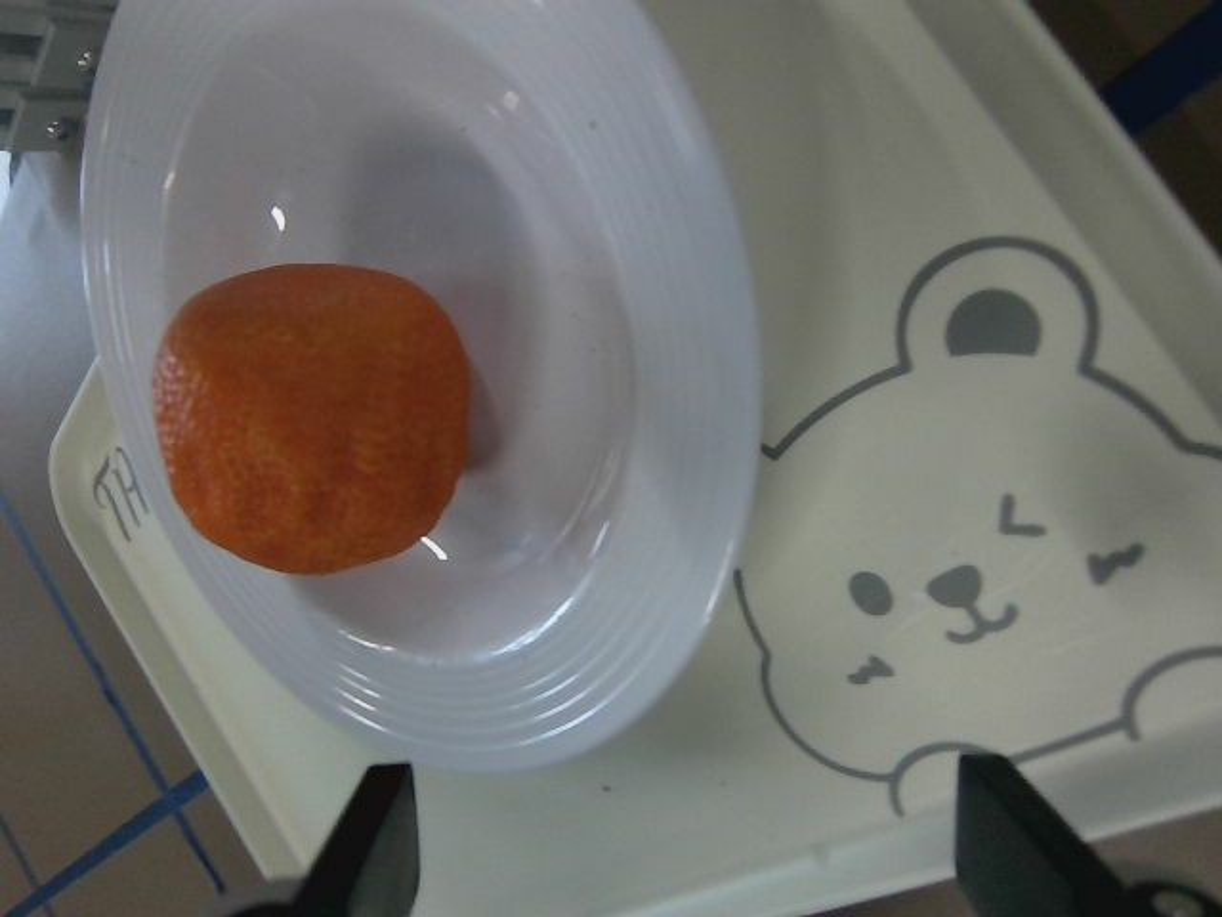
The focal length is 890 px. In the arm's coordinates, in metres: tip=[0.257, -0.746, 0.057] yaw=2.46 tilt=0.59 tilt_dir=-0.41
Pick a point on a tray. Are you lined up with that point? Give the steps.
Tray: at (986, 524)
Spot straight below the gripper: (803, 648)
Offset right in the picture ~ 0.037 m
Offset up in the picture ~ 0.038 m
Picture right, in the arm's axes = (cos(yaw), sin(yaw)) = (cos(2.46), sin(2.46)) = (-0.777, 0.630)
Picture up, in the arm's axes = (-sin(yaw), cos(yaw)) = (-0.630, -0.777)
Move = offset right * picture right + offset up * picture up = 0.037 * (-0.777, 0.630) + 0.038 * (-0.630, -0.777) = (-0.053, -0.006) m
New position = tip + move = (0.257, -0.746) + (-0.053, -0.006) = (0.204, -0.752) m
Length of the move = sqrt((-0.053)**2 + (-0.006)**2) = 0.053 m
Lined up (within 0.02 m)? 0.053 >= 0.02, so no
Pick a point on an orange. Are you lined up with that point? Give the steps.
Orange: at (312, 383)
Spot straight below the gripper: (803, 648)
Offset right in the picture ~ -0.096 m
Offset up in the picture ~ 0.065 m
Picture right, in the arm's axes = (cos(yaw), sin(yaw)) = (cos(2.46), sin(2.46)) = (-0.777, 0.630)
Picture up, in the arm's axes = (-sin(yaw), cos(yaw)) = (-0.630, -0.777)
Move = offset right * picture right + offset up * picture up = -0.096 * (-0.777, 0.630) + 0.065 * (-0.630, -0.777) = (0.034, -0.111) m
New position = tip + move = (0.257, -0.746) + (0.034, -0.111) = (0.291, -0.857) m
Length of the move = sqrt(0.034**2 + (-0.111)**2) = 0.116 m
Lined up (within 0.02 m)? 0.116 >= 0.02, so no
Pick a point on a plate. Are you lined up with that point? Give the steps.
Plate: at (503, 153)
Spot straight below the gripper: (803, 648)
Offset right in the picture ~ -0.076 m
Offset up in the picture ~ 0.114 m
Picture right, in the arm's axes = (cos(yaw), sin(yaw)) = (cos(2.46), sin(2.46)) = (-0.777, 0.630)
Picture up, in the arm's axes = (-sin(yaw), cos(yaw)) = (-0.630, -0.777)
Move = offset right * picture right + offset up * picture up = -0.076 * (-0.777, 0.630) + 0.114 * (-0.630, -0.777) = (-0.013, -0.136) m
New position = tip + move = (0.257, -0.746) + (-0.013, -0.136) = (0.244, -0.882) m
Length of the move = sqrt((-0.013)**2 + (-0.136)**2) = 0.137 m
Lined up (within 0.02 m)? 0.137 >= 0.02, so no
